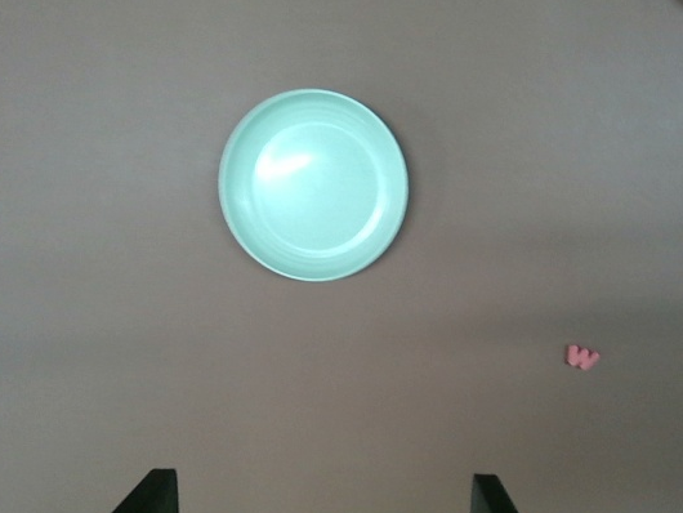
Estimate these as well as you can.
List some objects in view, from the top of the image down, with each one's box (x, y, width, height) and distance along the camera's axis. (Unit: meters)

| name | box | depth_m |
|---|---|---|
| mint green plate | [219, 89, 190, 192] | 0.552 |
| pink letter | [566, 345, 33, 26] | 0.590 |

